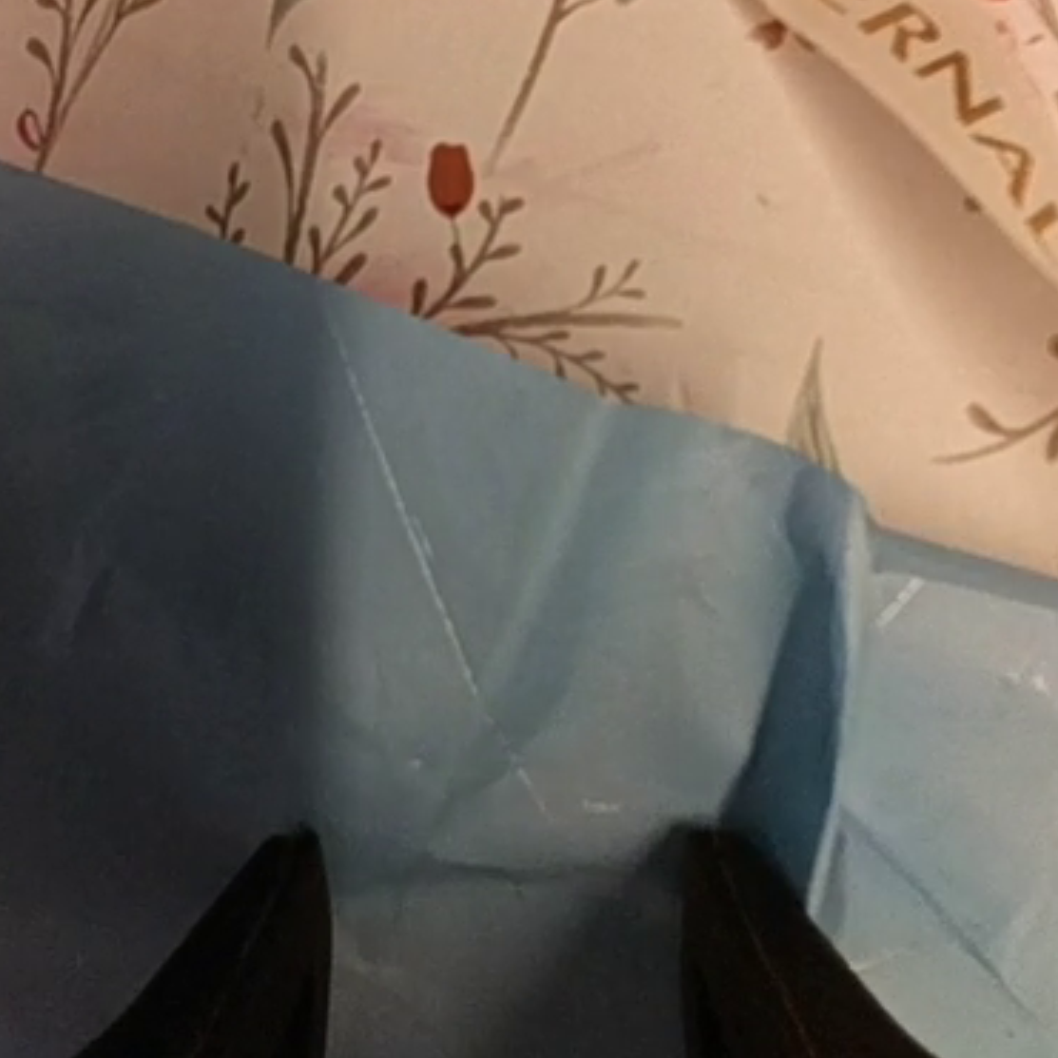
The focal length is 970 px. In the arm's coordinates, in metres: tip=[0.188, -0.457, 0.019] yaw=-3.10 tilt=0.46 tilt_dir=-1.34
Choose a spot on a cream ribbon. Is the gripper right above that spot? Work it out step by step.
Cream ribbon: pixel (882, 1)
Going straight down, the gripper lands at: (505, 877)
Error right in the picture ≈ 0.043 m
Error up in the picture ≈ 0.097 m
Picture right, in the arm's axes = (cos(yaw), sin(yaw)) = (cos(-3.10), sin(-3.10)) = (-0.999, -0.042)
Picture up, in the arm's axes = (-sin(yaw), cos(yaw)) = (0.042, -0.999)
Move = error right × picture right + error up × picture up = 0.043 × (-0.999, -0.042) + 0.097 × (0.042, -0.999) = (-0.039, -0.099) m
Target = tip + move = (0.188, -0.457) + (-0.039, -0.099) = (0.149, -0.556) m
Length of the move = √((-0.039)² + (-0.099)²) = 0.106 m
Lined up (within 0.02 m)? 0.106 ≥ 0.02, so no
